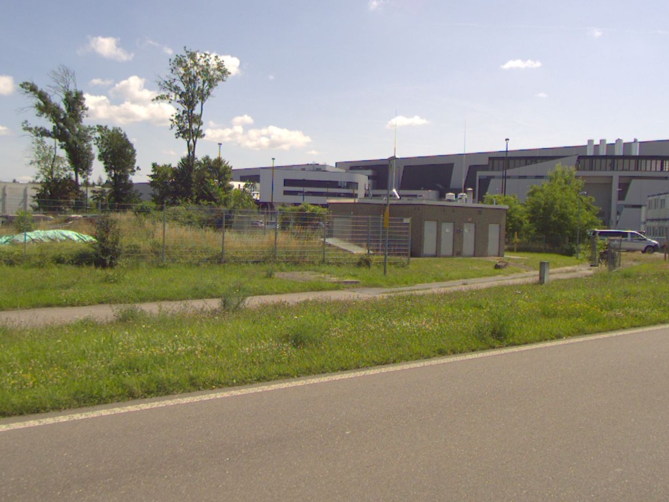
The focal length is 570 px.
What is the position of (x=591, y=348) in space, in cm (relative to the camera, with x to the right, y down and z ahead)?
(325, 120, 792)

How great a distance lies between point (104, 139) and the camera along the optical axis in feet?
235

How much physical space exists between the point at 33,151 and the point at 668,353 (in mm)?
79153

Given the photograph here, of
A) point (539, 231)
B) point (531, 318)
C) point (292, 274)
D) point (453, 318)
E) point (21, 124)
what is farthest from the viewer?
point (21, 124)

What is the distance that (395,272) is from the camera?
2430 centimetres

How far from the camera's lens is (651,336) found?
8.85 m

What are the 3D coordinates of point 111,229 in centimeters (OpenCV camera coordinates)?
(-825, -75, 2024)

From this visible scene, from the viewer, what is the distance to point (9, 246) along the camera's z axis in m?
18.7

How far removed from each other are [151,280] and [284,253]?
839cm

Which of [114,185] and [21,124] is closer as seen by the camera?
[21,124]

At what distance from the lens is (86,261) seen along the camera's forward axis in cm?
1967

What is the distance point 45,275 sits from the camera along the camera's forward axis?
16220 millimetres

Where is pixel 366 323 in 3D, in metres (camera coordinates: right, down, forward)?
(0.44, 0.99, 8.42)

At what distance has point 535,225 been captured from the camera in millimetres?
52774

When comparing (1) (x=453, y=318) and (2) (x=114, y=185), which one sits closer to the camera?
(1) (x=453, y=318)

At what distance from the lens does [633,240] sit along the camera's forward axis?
53.5m

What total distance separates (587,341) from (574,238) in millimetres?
46387

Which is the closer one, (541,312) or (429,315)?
(429,315)

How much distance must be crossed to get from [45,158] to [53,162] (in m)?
1.46

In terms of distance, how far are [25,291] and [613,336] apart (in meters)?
13.0

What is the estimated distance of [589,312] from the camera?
10.0 meters

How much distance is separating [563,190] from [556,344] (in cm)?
5265

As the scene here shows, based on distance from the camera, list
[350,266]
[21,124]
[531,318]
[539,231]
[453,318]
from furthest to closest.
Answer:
1. [21,124]
2. [539,231]
3. [350,266]
4. [531,318]
5. [453,318]
